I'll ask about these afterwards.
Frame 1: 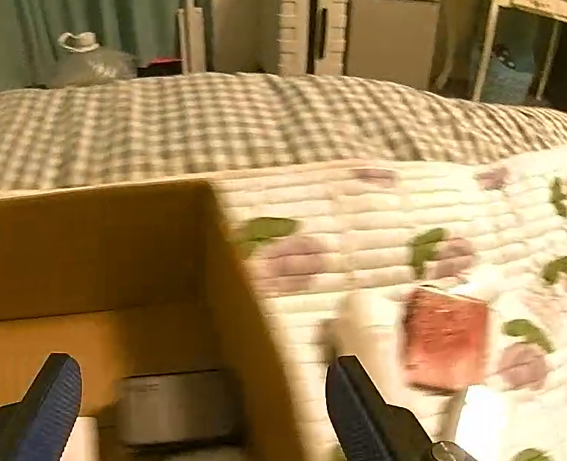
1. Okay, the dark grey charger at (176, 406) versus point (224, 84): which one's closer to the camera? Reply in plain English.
Going with the dark grey charger at (176, 406).
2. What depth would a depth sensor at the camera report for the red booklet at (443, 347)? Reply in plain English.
The depth is 29.7 cm.
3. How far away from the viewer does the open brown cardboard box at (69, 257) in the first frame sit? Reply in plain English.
About 24.7 cm from the camera.
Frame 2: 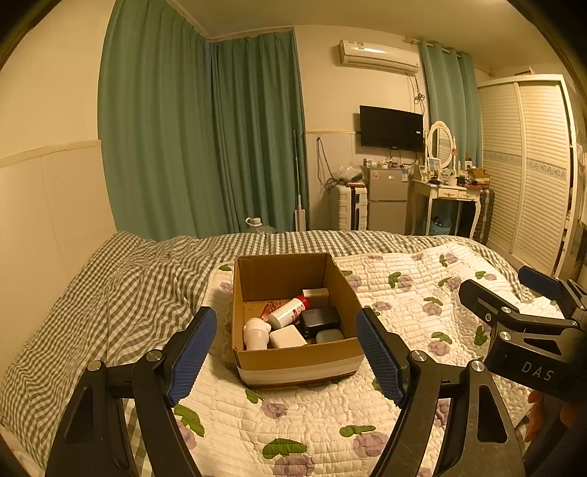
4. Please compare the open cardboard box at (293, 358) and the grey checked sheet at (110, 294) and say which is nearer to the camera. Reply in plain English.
Pretty sure it's the open cardboard box.
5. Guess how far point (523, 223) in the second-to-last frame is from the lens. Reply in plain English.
39.4 cm, roughly.
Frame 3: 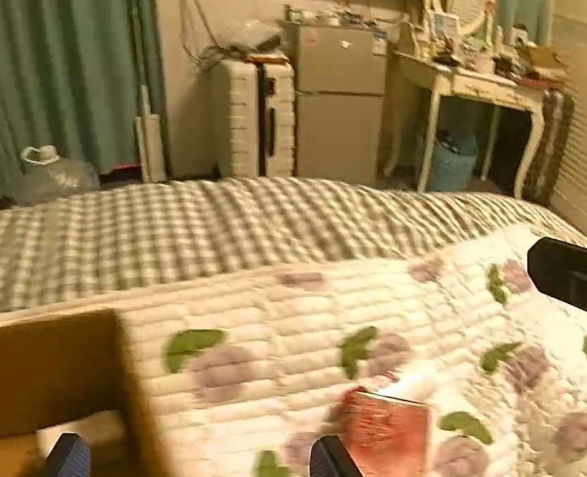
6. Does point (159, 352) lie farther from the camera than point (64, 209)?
No
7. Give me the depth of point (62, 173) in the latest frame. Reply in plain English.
It's roughly 134.6 cm from the lens.
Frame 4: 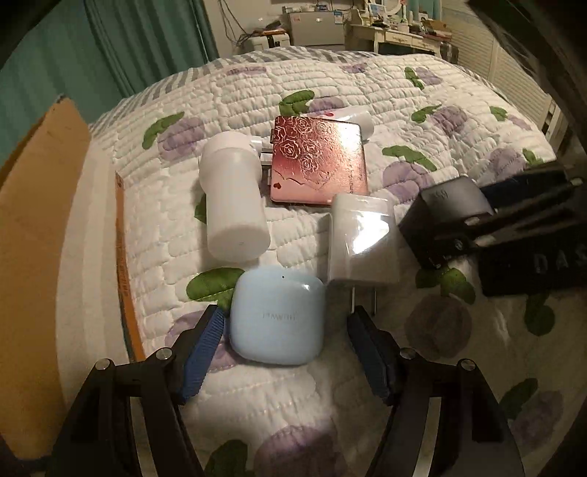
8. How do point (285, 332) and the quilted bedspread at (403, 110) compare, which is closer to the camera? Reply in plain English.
Point (285, 332) is nearer.
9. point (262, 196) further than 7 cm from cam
Yes
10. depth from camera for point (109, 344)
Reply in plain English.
Somewhere near 7.3 cm.
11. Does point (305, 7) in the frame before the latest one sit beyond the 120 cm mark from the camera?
Yes
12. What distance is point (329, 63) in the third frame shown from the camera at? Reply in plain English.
Somewhere near 166.6 cm.
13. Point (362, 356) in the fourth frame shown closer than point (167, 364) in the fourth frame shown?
No
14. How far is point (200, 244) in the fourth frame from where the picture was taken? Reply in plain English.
Maybe 13.0 cm.
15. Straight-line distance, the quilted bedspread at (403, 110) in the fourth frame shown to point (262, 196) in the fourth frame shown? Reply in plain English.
Close to 19.5 cm.
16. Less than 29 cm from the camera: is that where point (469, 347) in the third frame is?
No
